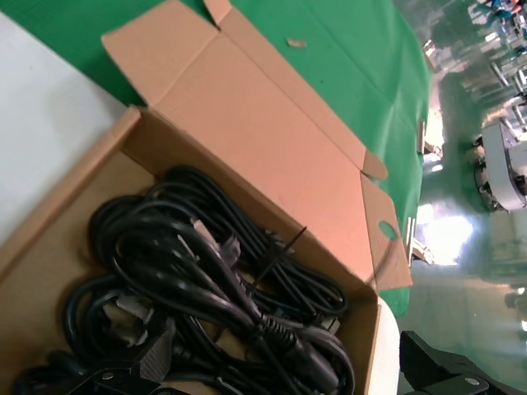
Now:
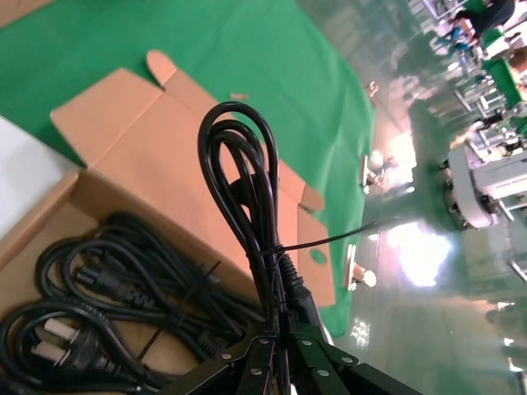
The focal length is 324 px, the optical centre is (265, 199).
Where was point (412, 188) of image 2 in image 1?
[440, 166]
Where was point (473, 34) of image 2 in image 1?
[516, 1]
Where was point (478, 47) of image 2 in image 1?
[521, 15]
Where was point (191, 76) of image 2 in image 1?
[247, 16]
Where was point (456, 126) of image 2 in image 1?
[491, 102]
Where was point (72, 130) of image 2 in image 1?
[128, 60]
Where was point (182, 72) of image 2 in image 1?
[238, 11]
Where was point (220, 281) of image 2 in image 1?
[293, 253]
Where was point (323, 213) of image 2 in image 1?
[383, 182]
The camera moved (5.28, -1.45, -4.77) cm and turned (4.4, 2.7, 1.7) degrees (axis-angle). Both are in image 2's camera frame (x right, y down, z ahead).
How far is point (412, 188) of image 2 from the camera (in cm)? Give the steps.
Match in image 1: (440, 166)
Lens distortion: small
Corrected for the turn = (440, 166) rotated by (-4.4, -2.7, -1.7) degrees = (419, 187)
Parallax in x = 419 - 412 = 7 px, too small to triangulate
Estimated depth ≈ 285.9 cm
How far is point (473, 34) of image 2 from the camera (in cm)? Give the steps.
Match in image 1: (516, 1)
Lens distortion: small
Corrected for the turn = (516, 1) rotated by (-4.4, -2.7, -1.7) degrees = (478, 33)
Parallax in x = 478 - 473 = 5 px, too small to triangulate
Estimated depth ≈ 560.8 cm
